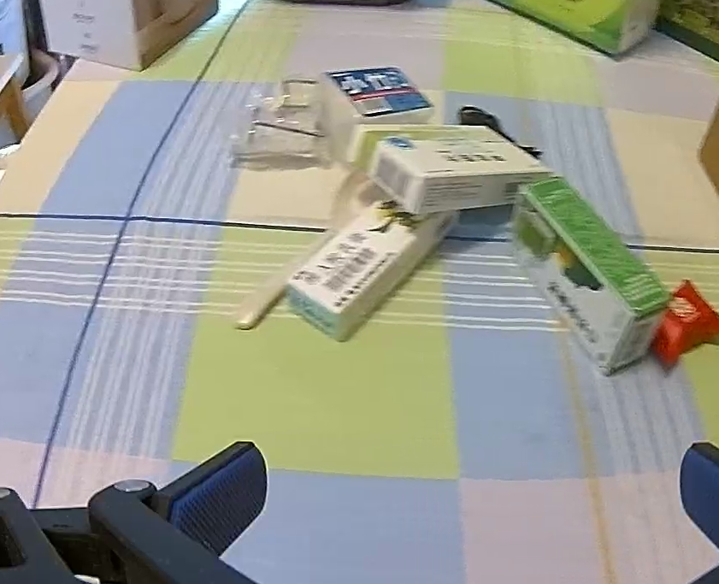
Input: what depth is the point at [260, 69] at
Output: It's about 54.5 centimeters away.
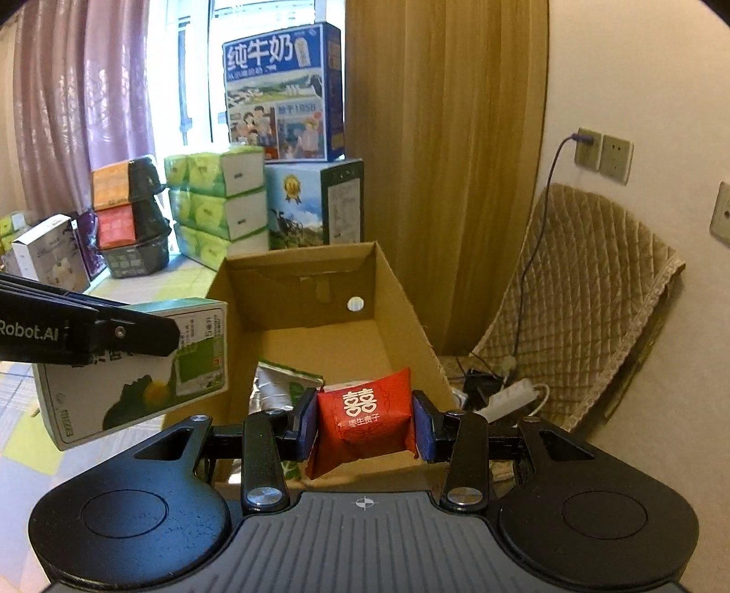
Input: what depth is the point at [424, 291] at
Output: It's about 92.4 centimeters away.
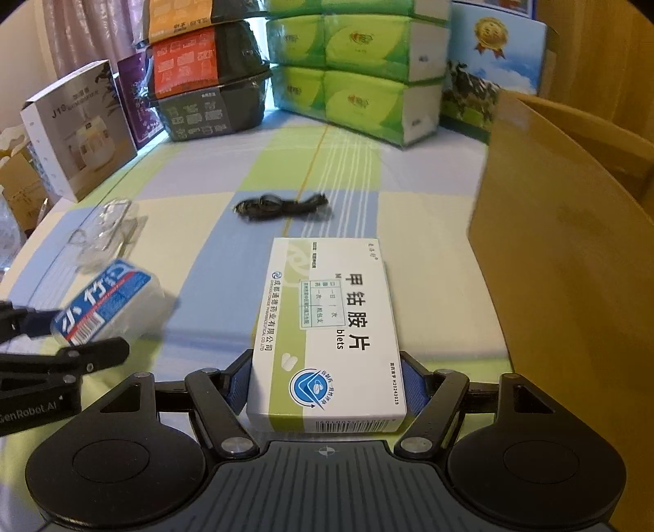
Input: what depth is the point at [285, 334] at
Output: It's about 13.5 centimeters away.
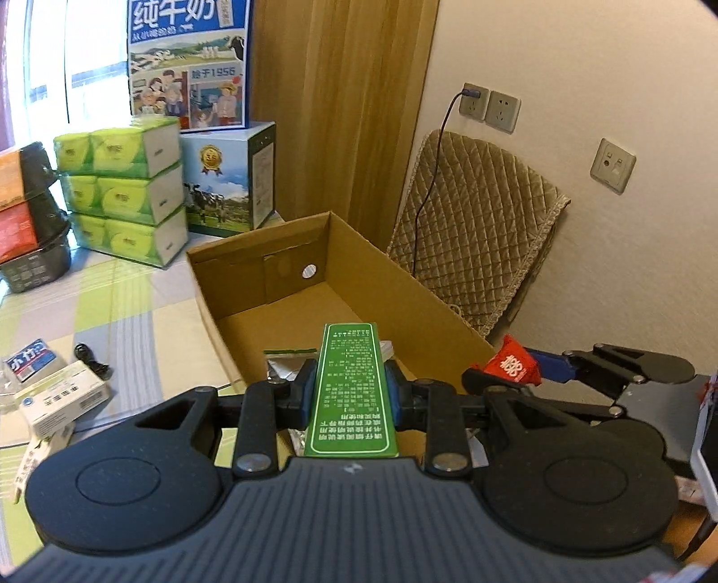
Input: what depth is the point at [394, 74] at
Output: It's about 74.4 centimeters away.
